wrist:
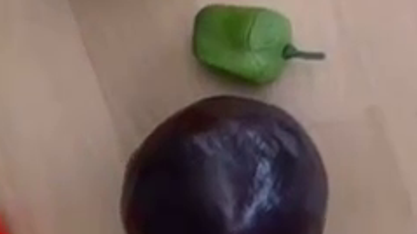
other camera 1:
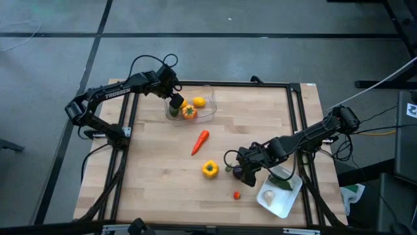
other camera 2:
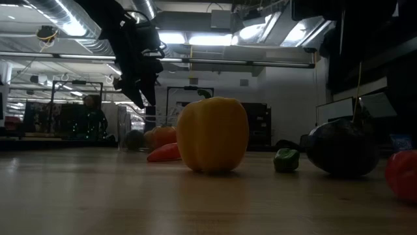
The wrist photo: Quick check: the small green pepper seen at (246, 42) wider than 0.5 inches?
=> Yes
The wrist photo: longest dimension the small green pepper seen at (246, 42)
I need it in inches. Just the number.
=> 1.6
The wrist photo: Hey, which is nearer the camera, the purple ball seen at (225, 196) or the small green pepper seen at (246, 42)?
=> purple ball
